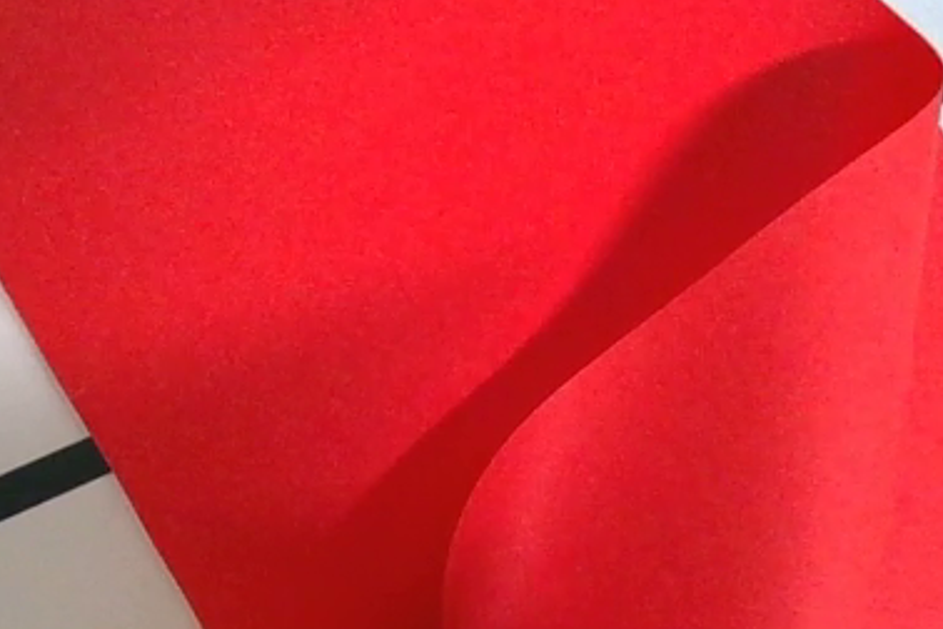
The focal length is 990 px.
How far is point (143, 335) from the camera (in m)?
0.096
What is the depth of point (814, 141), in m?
0.111
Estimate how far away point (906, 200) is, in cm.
11.2
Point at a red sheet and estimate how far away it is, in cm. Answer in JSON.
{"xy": [492, 240], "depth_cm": 10.3}
